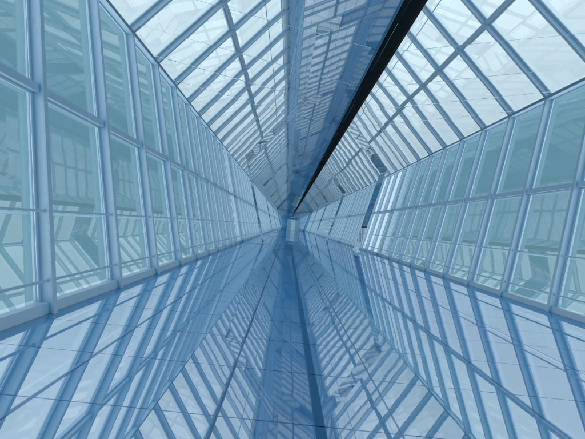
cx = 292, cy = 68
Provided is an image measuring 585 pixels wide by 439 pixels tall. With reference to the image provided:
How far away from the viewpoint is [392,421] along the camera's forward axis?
2.79 metres

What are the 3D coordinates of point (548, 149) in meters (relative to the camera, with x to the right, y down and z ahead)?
(18.25, 5.76, 34.52)

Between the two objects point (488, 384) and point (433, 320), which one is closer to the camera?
point (488, 384)

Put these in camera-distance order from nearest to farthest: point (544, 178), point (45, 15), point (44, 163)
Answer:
point (44, 163) → point (544, 178) → point (45, 15)

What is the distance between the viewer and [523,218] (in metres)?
10.8

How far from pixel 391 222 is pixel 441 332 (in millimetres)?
19332

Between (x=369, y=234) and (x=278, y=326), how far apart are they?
2049 cm

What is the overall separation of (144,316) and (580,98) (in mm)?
41365

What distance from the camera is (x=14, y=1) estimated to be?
42.0 metres

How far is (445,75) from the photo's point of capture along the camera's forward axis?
8.65 metres

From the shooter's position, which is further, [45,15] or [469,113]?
[45,15]

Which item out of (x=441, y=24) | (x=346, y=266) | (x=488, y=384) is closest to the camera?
(x=488, y=384)

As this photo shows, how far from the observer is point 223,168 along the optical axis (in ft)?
75.0

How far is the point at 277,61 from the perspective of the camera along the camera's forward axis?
8925 millimetres

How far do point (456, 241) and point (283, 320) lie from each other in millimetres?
10467

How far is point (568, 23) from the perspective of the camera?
666 centimetres

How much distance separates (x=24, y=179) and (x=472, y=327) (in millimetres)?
33076

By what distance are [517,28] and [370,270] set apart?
976 cm

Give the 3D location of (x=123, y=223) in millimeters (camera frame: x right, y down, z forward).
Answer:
(-8169, 7473, 23405)

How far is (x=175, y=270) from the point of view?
9.35 m

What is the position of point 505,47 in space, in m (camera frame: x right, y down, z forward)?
(3.28, -0.32, 7.44)

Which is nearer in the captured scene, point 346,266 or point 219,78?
point 219,78

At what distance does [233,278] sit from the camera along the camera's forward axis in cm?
895
